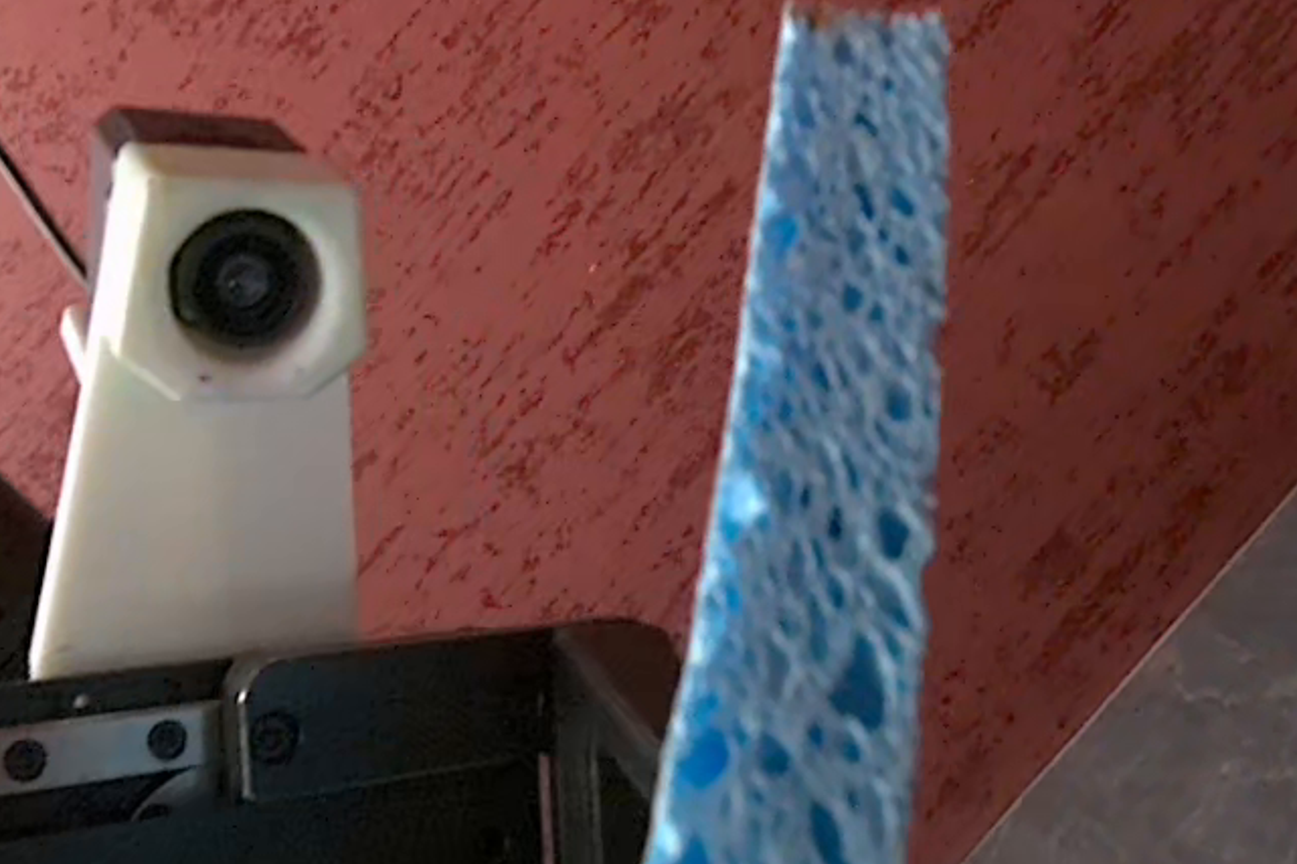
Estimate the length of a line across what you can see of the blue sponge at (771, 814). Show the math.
True size ≈ 1.4 cm
Edges: (656, 805), (906, 825)
Size in the image = √((906 − 656)² + (825 − 805)²) = 251 px
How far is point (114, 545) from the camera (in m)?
0.21
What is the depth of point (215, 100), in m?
0.61
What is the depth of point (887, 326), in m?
0.09
